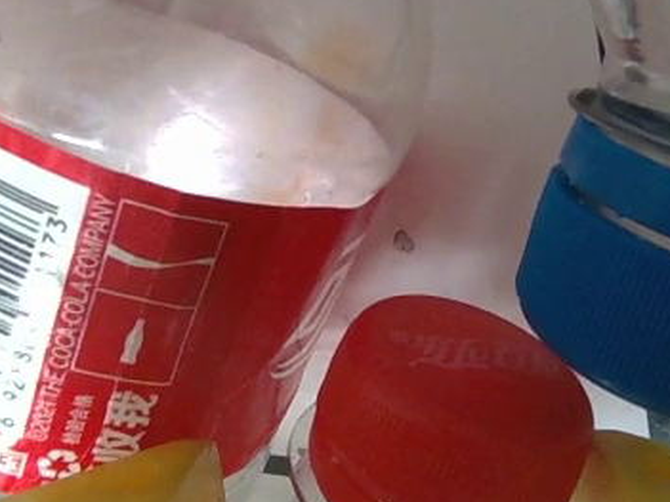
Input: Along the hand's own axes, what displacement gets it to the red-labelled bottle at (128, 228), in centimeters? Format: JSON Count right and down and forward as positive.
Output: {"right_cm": -3, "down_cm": -4, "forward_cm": -1}
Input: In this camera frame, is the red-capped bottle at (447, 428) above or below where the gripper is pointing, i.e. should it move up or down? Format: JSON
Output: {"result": "up"}
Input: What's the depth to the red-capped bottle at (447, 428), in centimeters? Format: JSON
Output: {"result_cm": 8}
